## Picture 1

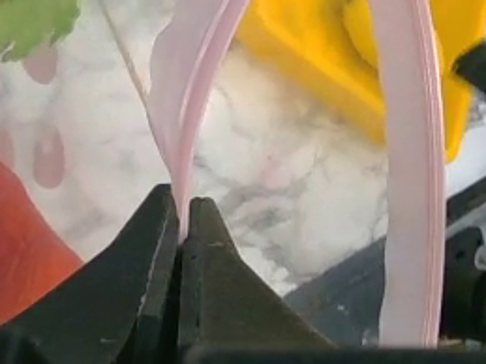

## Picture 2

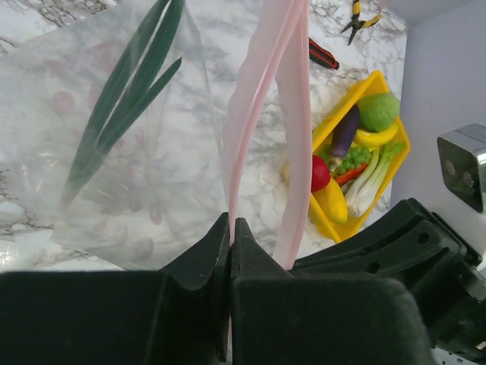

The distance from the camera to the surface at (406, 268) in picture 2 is 0.166m.
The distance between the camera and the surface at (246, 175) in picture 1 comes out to 0.552m.
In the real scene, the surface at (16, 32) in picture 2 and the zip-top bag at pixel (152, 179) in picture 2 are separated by 0.257m, point to point.
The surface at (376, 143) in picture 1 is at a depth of 0.652m.
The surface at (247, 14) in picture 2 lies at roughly 0.569m from the camera.
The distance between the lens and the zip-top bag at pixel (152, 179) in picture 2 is 0.486m.
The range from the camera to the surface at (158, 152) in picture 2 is 0.489m.
